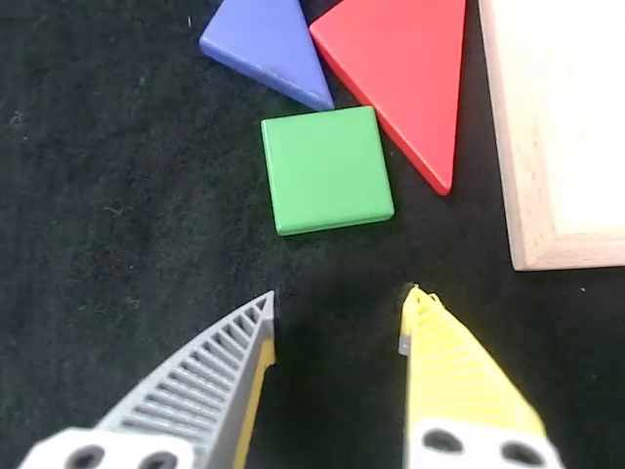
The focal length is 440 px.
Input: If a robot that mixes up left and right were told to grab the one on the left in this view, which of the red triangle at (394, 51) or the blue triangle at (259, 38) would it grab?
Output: the red triangle
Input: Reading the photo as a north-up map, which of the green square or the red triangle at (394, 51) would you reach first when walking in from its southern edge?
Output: the green square
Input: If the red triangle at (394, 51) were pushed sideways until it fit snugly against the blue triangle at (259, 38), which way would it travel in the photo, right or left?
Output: left
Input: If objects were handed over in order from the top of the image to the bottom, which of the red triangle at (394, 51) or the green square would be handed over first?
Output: the red triangle
